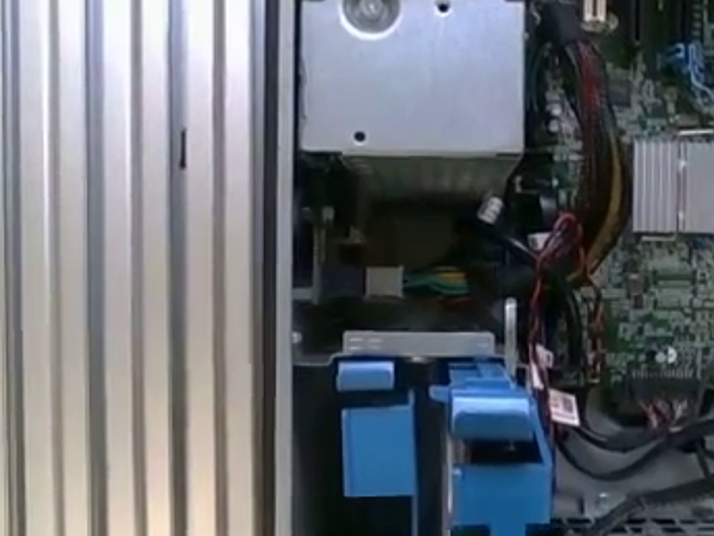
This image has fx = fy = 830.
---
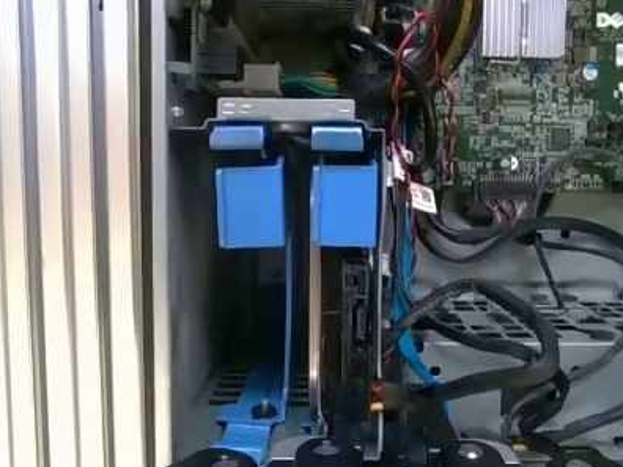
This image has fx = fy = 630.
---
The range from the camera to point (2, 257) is 35 cm.
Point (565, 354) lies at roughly 27 cm from the camera.
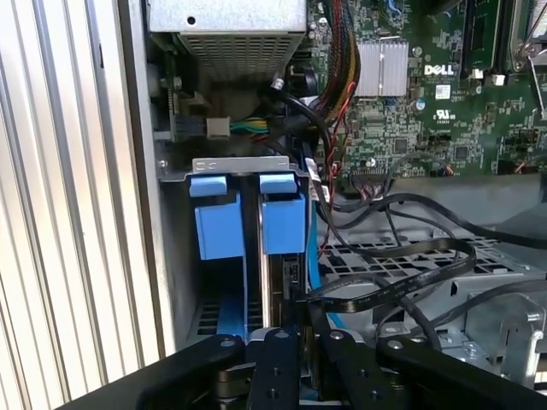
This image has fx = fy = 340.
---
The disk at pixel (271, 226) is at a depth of 16 cm.
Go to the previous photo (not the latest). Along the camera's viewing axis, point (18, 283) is 36 cm out.
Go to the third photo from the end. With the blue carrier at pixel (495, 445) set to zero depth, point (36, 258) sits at 20 cm.
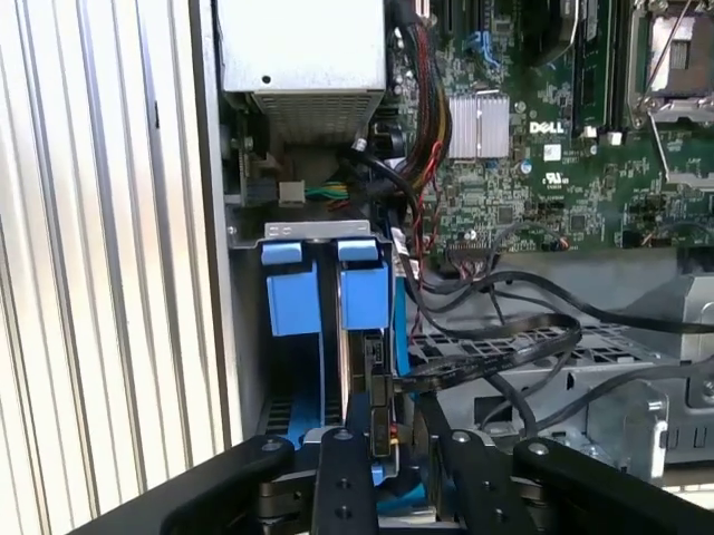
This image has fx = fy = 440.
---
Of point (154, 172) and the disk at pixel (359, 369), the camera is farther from point (154, 172).
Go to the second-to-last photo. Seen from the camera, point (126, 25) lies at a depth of 13 cm.
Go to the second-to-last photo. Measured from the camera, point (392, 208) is 33 cm away.
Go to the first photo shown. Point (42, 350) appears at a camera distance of 40 cm.
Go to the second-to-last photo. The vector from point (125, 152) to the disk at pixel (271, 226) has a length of 19 cm.
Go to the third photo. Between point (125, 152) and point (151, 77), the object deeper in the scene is point (125, 152).
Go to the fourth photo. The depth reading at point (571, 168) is 33 cm.
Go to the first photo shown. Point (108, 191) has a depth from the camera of 40 cm.
